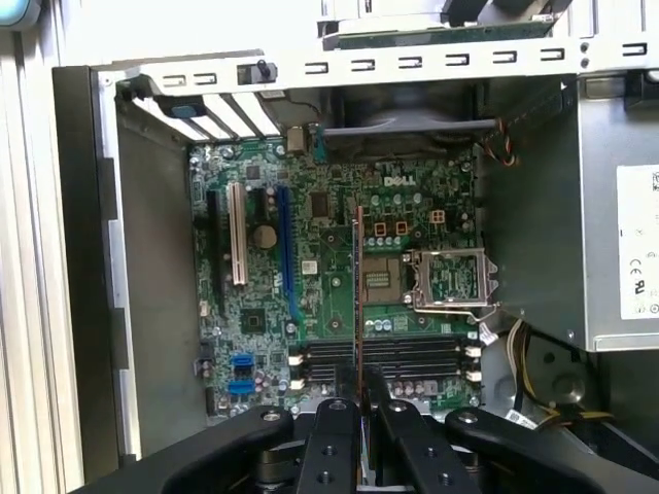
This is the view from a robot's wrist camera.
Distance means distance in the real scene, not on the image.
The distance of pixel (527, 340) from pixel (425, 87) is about 249 millimeters.
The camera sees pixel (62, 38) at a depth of 364 millimeters.
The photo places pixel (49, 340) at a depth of 374 millimeters.
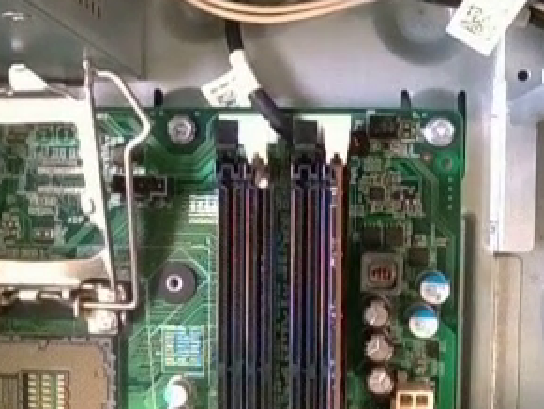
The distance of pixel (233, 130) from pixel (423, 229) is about 60 millimeters.
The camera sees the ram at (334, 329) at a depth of 198 millimeters.
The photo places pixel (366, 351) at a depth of 196 millimeters.
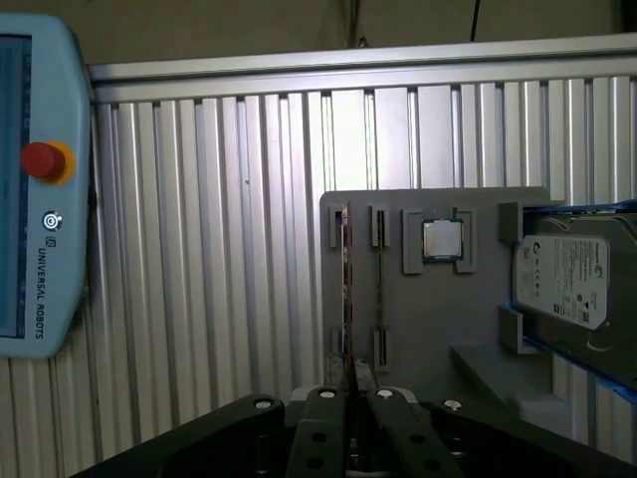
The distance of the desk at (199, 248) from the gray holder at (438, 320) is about 229 millimeters.
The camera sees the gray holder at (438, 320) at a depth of 357 millimeters.
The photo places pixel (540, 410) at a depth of 222 millimeters.
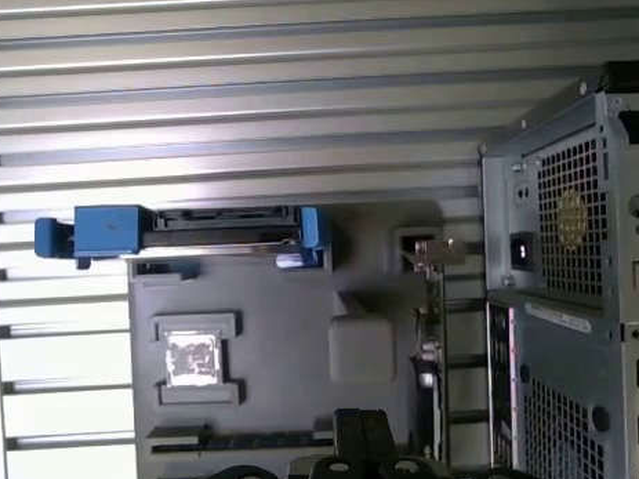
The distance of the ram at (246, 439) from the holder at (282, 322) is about 82 millimeters.
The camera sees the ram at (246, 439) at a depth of 361 millimeters.
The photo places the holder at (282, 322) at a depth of 370 millimeters.
